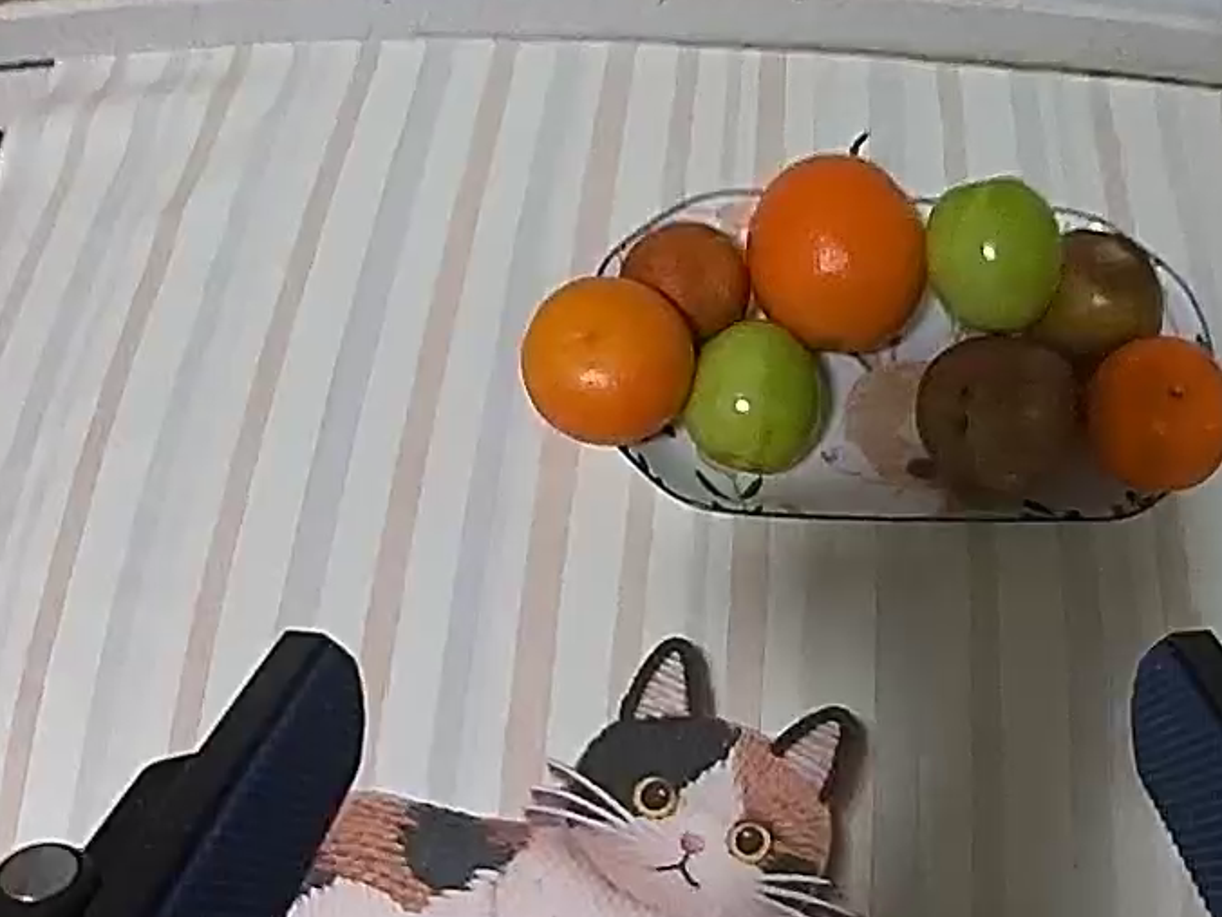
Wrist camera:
Hey, can you tell me if the green apple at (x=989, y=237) is wider than 1.2 inches?
(A) No
(B) Yes
(B)
Which direction, right or left, would a robot push the green apple to get it to the big orange fruit at (x=608, y=351)?
(A) left
(B) right
(A)
With the gripper camera view in mind, would the big orange fruit at (x=608, y=351) be wider than 1.1 inches?
(A) No
(B) Yes
(B)
